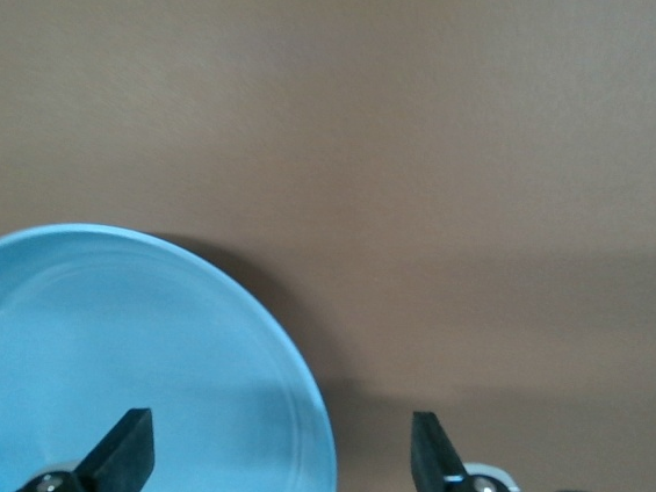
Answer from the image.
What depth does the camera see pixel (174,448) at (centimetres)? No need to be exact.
About 21 centimetres from the camera.
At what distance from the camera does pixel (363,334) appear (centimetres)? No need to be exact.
It's roughly 19 centimetres from the lens.
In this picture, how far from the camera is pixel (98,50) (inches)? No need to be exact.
Roughly 7 inches.
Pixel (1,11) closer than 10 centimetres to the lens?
no
